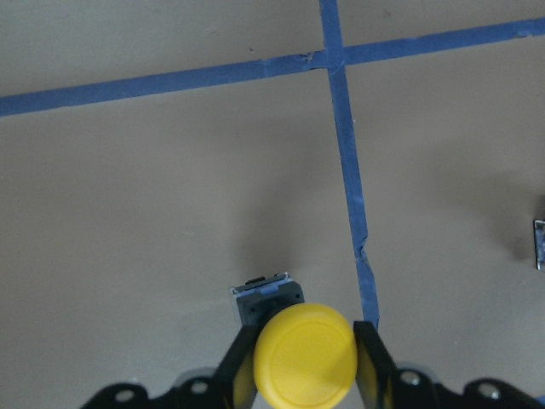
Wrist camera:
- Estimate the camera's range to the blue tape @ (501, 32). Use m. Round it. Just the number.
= 0.23
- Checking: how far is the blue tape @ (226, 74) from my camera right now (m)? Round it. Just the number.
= 0.22
